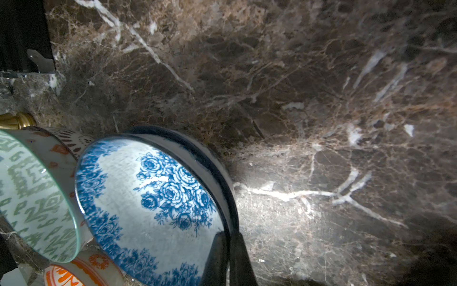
Along the gripper frame's vertical axis, how far is the orange leaf-patterned bowl at (92, 270) from where the gripper points? (in millimeters) Positive means down.
=> 134
Compute the distance along the gripper's forward axis from the finger tips to the orange leaf-patterned bowl at (92, 270). (in millimeters)
=> 52
How much lateral travel brings the tool tip in line with the orange leaf-patterned bowl at (92, 270)? (in millimeters) Use signs: + is right.
=> -170
Should you shift left or right to be lined up with the blue-floral bowl at (156, 221)?
=> left
How far in front of the tool tip does the blue-floral bowl at (156, 221) sit along the approach axis, ignoring sideways offset? (in millimeters)
=> 42
Left of the end effector or right of it, where's the pale green-patterned bowl at (38, 204)?
=> left
